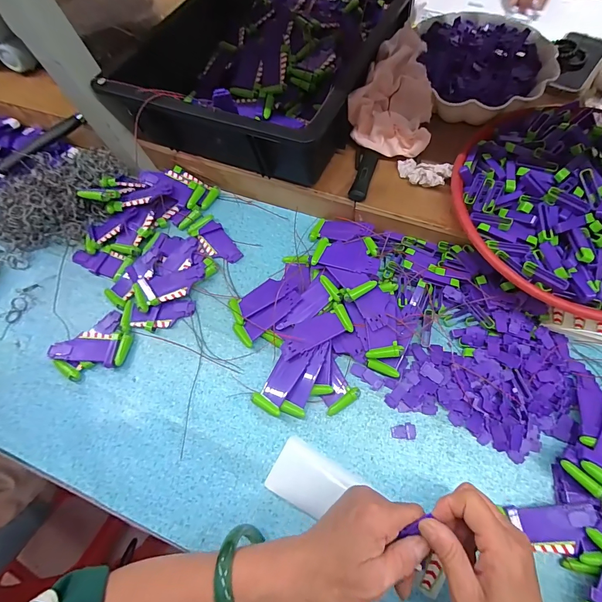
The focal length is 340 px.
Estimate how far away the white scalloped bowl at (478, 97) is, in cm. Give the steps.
Edges: (423, 64), (559, 64)
Actual span ≈ 19.7 cm
Span in the image = 559 - 423 = 136 px
Depth = focal length × actual span / span in the image = 340 × 19.7 / 136 = 49.2 cm
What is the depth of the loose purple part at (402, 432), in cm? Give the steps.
Edges: (390, 431), (416, 431)
Actual span ≈ 2.9 cm
Span in the image = 416 - 390 = 26 px
Depth = focal length × actual span / span in the image = 340 × 2.9 / 26 = 37.9 cm
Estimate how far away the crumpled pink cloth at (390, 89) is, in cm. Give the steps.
Edges: (407, 22), (407, 158)
Actual span ≈ 18.7 cm
Span in the image = 158 - 22 = 136 px
Depth = focal length × actual span / span in the image = 340 × 18.7 / 136 = 46.8 cm
